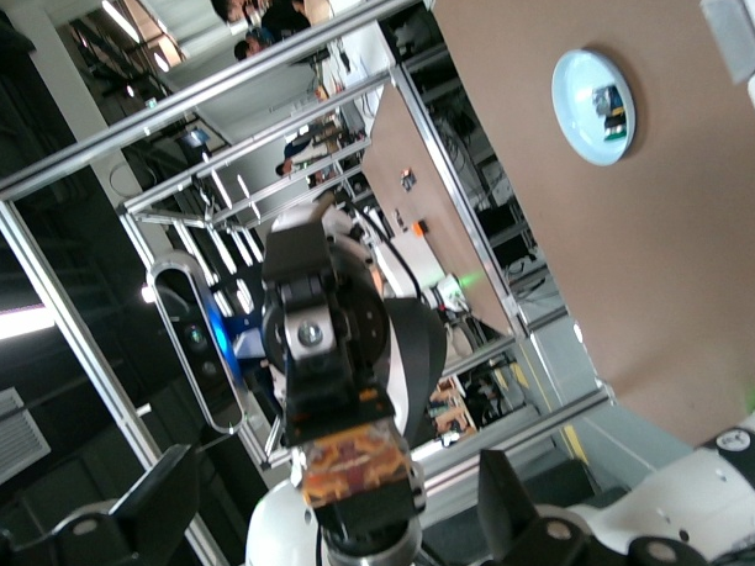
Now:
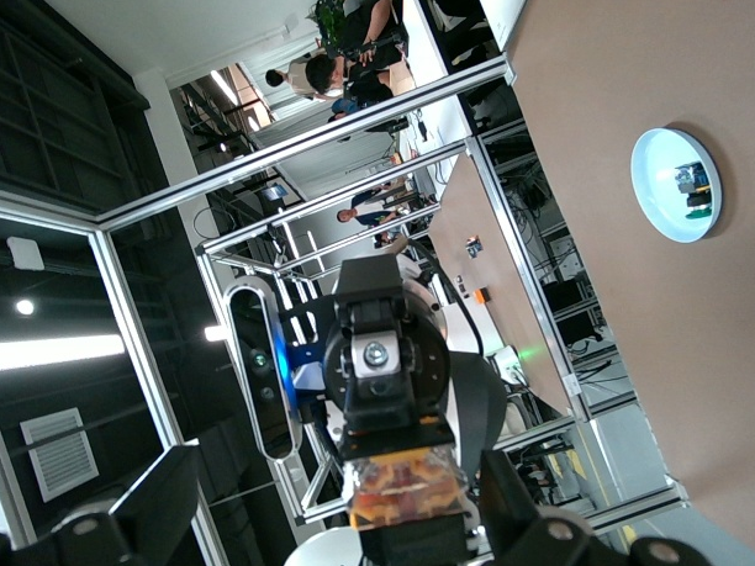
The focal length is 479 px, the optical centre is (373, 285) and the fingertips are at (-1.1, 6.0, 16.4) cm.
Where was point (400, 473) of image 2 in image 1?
[345, 450]
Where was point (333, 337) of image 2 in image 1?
[267, 306]
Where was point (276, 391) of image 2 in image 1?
[218, 365]
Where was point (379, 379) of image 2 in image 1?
[315, 357]
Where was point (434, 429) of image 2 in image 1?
[374, 404]
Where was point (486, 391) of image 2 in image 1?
[426, 333]
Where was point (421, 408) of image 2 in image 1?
[360, 381]
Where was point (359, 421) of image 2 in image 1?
[299, 406]
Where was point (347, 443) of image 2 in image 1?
[290, 427]
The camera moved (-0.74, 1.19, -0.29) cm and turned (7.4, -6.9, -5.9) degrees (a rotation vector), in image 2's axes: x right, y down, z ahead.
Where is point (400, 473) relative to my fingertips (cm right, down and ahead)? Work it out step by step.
Match in image 1: (345, 450)
Lens distortion: small
With the camera's turn undone = (345, 450) rotated by (-7.4, 6.9, 5.9) degrees = (382, 521)
Shift in y = 521 - 473 = 48 px
Pixels from centre = 521 - 285 = 236 px
Depth = (focal length · move down - pixels from centre · move ahead) / shift = (479 · 1.19 - 236 · (-0.29)) / 48 = (570.01 - (-68.44)) / 48 = 638.45 / 48 = 13.3 cm
Right of the camera = (x - centre x) · depth / focal length = (400 - 373) · 13.3 / 479 = 0.7 cm
Down from the camera = (y - centre y) · depth / focal length = (473 - 285) · 13.3 / 479 = 5.2 cm
Offset = (right, down, depth) - fingertips = (0.7, 5.2, 13.3) - (-1.1, 6.0, 16.4) = (1.8, -0.8, -3.1) cm
Between the fingers? maybe
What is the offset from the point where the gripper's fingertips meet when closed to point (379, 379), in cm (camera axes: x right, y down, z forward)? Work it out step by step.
Match in image 1: (315, 357)
Lens distortion: small
With the camera's turn undone = (315, 357) rotated by (-7.4, 6.9, 5.9) degrees = (362, 417)
Shift in y = 417 - 379 = 38 px
Pixels from centre = 417 - 285 = 132 px
Depth = (focal length · move down - pixels from centre · move ahead) / shift = (479 · 1.19 - 132 · (-0.29)) / 38 = (570.01 - (-38.28)) / 38 = 608.29 / 38 = 16.0 cm
Right of the camera = (x - centre x) · depth / focal length = (379 - 373) · 16.0 / 479 = 0.2 cm
Down from the camera = (y - centre y) · depth / focal length = (379 - 285) · 16.0 / 479 = 3.1 cm
Offset = (right, down, depth) - fingertips = (0.2, 3.1, 16.0) - (-1.1, 6.0, 16.4) = (1.3, -2.9, -0.4) cm
Between the fingers? no
